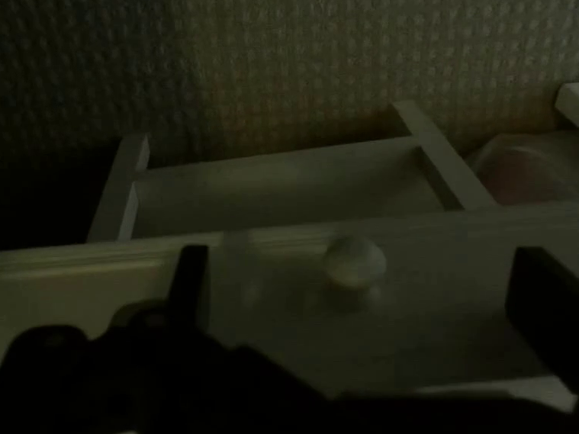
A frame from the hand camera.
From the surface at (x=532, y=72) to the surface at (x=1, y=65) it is 23.7 in.
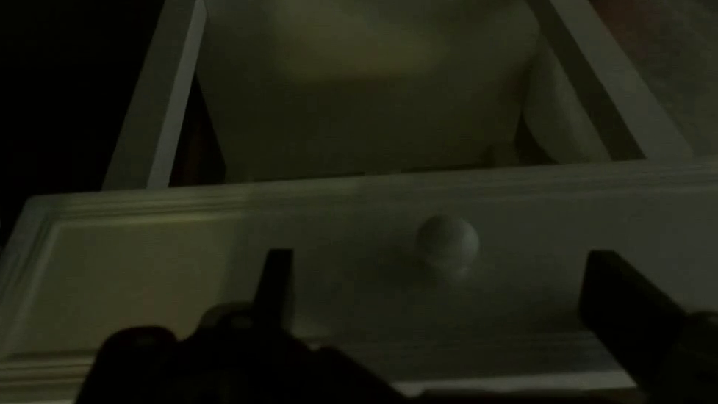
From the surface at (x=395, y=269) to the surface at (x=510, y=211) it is 1.9 in.
